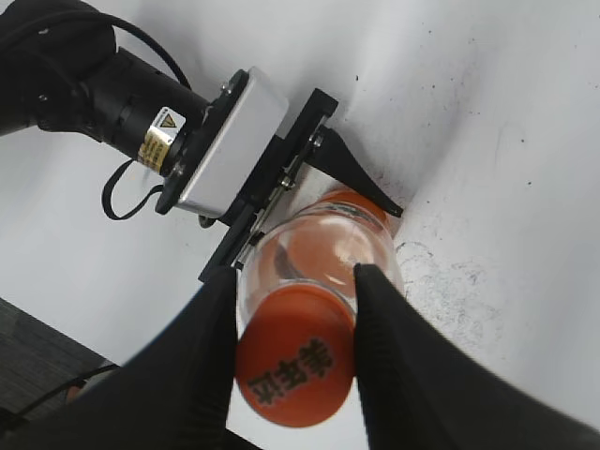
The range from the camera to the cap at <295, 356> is 4.2 inches.
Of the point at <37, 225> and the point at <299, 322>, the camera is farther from the point at <37, 225>.
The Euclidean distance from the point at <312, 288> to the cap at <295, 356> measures 0.7 inches.
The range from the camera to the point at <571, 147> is 11.8 inches.
